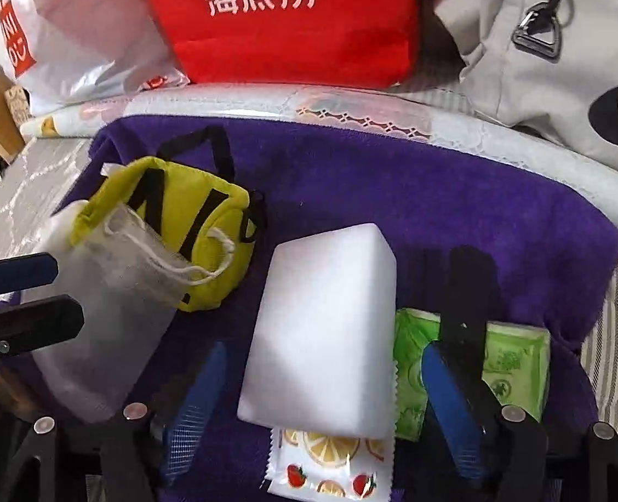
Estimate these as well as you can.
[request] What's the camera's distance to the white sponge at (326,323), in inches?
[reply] about 4.6 inches
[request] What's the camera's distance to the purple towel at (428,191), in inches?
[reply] about 6.7 inches
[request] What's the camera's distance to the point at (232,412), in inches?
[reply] about 5.8 inches
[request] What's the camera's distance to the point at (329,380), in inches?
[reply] about 4.1 inches
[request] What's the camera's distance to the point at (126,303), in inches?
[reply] about 6.1 inches
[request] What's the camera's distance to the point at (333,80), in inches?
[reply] about 9.8 inches
